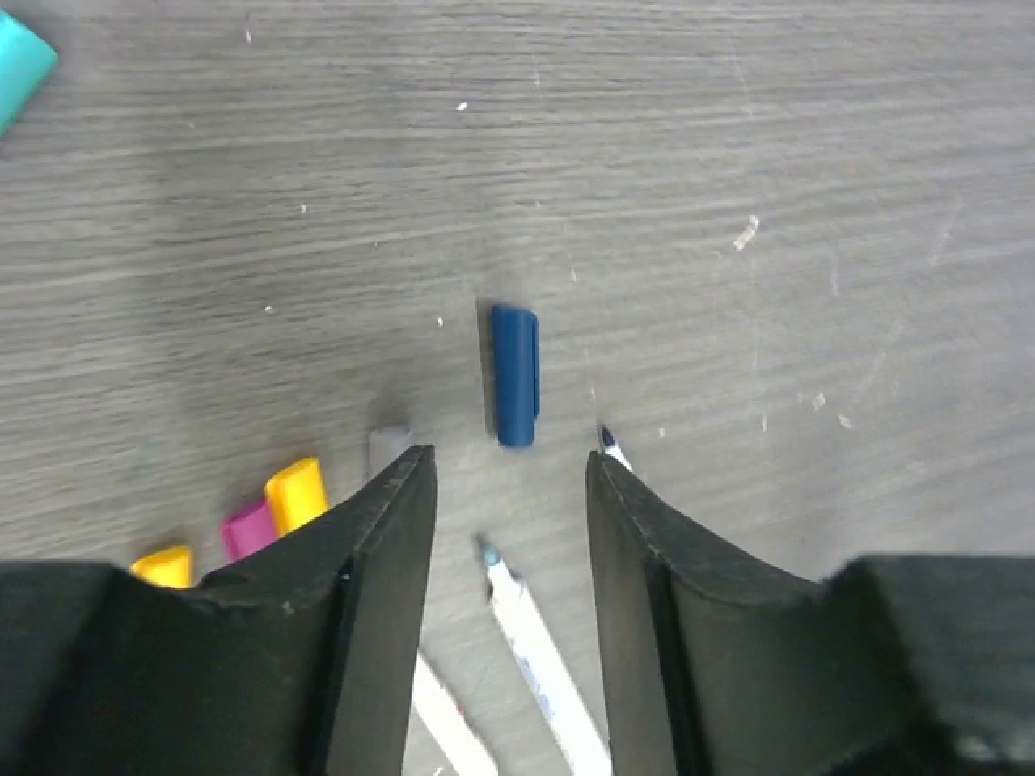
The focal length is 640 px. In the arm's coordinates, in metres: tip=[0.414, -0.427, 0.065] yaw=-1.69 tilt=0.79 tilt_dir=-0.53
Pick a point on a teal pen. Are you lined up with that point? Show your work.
Teal pen: at (26, 57)
Spot straight below the gripper: (456, 423)
Error right in the image: about -0.095 m
Error up in the image: about 0.086 m
Image right, in the arm's axes = (cos(yaw), sin(yaw)) = (cos(-1.69), sin(-1.69)) = (-0.119, -0.993)
Image up, in the arm's axes = (-sin(yaw), cos(yaw)) = (0.993, -0.119)
Move = error right * image right + error up * image up = -0.095 * (-0.119, -0.993) + 0.086 * (0.993, -0.119) = (0.097, 0.084) m
Goal = tip + move = (0.414, -0.427) + (0.097, 0.084) = (0.511, -0.343) m
Length of the move = sqrt(0.097^2 + 0.084^2) = 0.128 m
Lined up (within 0.02 m)? 0.128 >= 0.02, so no
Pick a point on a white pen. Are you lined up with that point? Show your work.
White pen: at (519, 618)
Spot straight below the gripper: (456, 423)
Error right in the image: about 0.019 m
Error up in the image: about -0.064 m
Image right, in the arm's axes = (cos(yaw), sin(yaw)) = (cos(-1.69), sin(-1.69)) = (-0.119, -0.993)
Image up, in the arm's axes = (-sin(yaw), cos(yaw)) = (0.993, -0.119)
Move = error right * image right + error up * image up = 0.019 * (-0.119, -0.993) + (-0.064) * (0.993, -0.119) = (-0.066, -0.011) m
Goal = tip + move = (0.414, -0.427) + (-0.066, -0.011) = (0.348, -0.438) m
Length of the move = sqrt((-0.066)^2 + (-0.011)^2) = 0.067 m
Lined up (within 0.02 m)? 0.067 >= 0.02, so no
